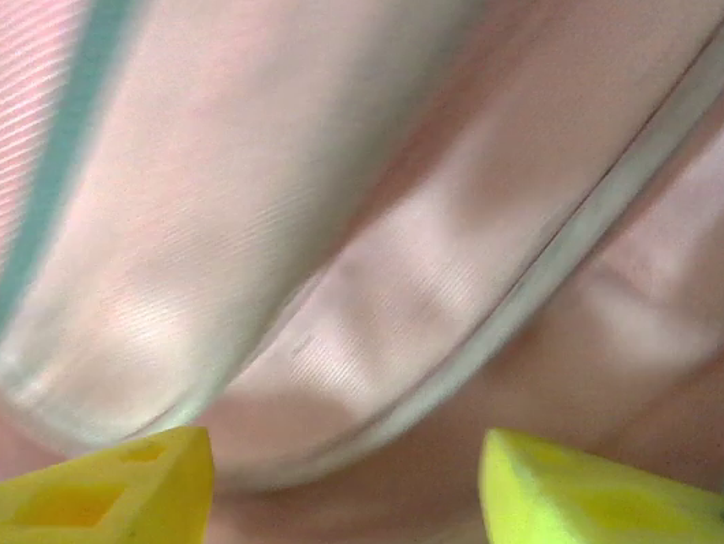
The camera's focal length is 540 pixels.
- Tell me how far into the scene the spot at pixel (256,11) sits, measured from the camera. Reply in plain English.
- The distance from the camera to the spot at pixel (256,11) is 0.095 m.
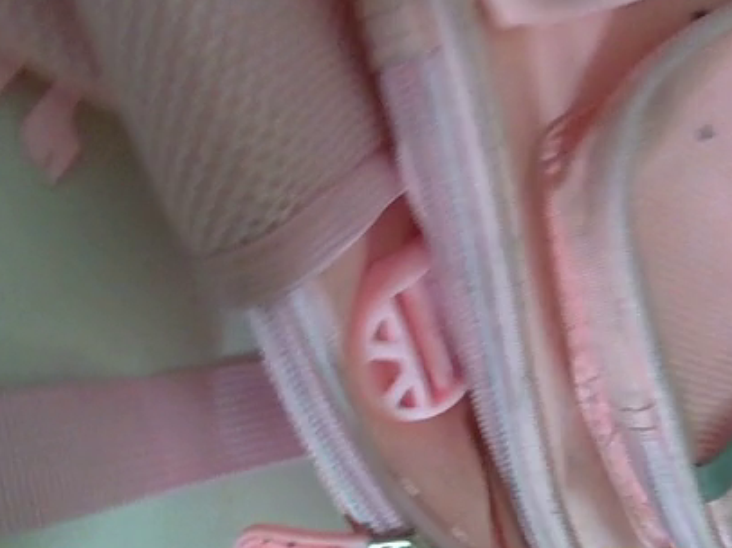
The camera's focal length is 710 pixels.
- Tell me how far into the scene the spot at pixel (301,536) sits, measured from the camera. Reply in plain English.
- The distance from the camera to the spot at pixel (301,536) is 0.146 m.
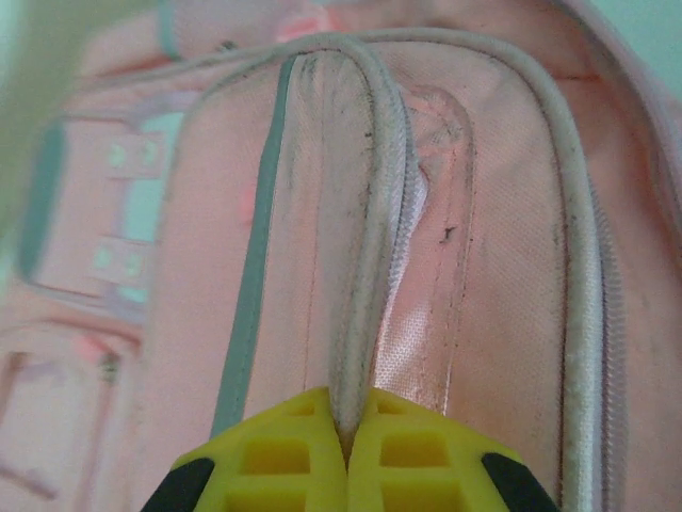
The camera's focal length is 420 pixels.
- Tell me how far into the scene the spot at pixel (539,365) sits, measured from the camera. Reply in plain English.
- The distance from the camera to the spot at pixel (539,365) is 0.095 m.
